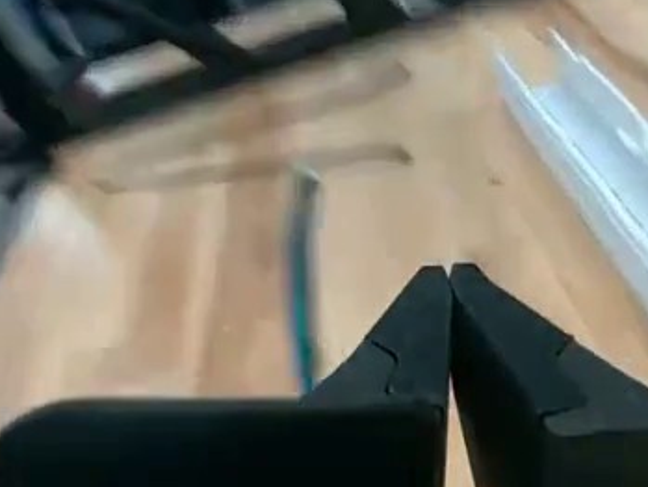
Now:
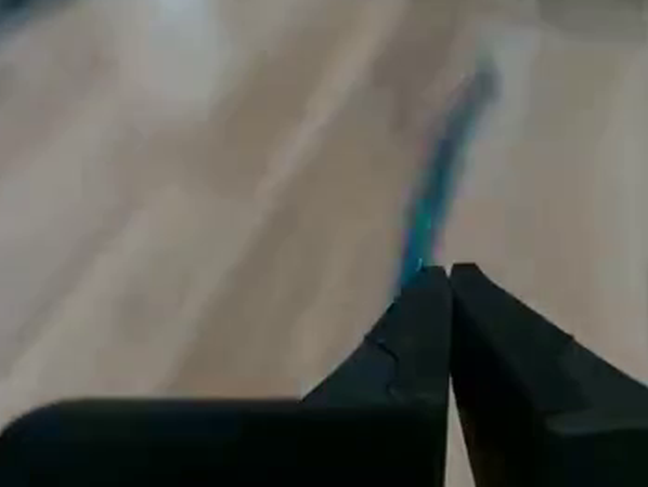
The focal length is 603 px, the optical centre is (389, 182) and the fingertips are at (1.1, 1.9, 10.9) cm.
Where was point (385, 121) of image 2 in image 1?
[247, 261]
